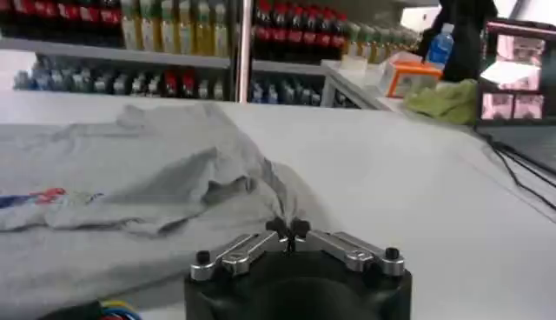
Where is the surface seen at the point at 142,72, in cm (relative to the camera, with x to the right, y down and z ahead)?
(-68.7, -45.7, 141.6)

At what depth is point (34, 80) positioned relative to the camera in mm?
1223

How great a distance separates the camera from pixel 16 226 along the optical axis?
24.9cm

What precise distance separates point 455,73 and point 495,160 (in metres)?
0.78

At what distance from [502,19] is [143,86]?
4.251ft

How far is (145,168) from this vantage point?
1.147 feet

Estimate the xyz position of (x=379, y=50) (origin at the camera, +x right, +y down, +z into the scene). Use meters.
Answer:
(0.480, -0.564, 1.406)

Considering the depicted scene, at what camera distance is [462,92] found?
705 mm

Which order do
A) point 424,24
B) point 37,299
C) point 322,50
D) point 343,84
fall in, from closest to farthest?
1. point 37,299
2. point 343,84
3. point 322,50
4. point 424,24

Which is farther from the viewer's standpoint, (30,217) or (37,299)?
(30,217)

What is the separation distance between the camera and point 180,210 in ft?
0.94

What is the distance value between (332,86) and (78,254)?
1.14m

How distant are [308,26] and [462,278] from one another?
1.26m

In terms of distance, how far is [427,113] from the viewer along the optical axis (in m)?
0.72

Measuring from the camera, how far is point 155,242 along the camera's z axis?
25.0 centimetres

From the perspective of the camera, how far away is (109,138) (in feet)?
1.33

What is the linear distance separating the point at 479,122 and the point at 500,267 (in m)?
0.47

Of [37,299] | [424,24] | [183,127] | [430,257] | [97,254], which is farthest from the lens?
[424,24]

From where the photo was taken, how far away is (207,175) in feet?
1.05

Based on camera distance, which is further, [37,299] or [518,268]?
[518,268]

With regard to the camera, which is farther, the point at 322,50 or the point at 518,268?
the point at 322,50

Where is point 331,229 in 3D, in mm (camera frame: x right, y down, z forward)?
(55, 70, 316)

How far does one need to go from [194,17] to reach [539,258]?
4.360 ft
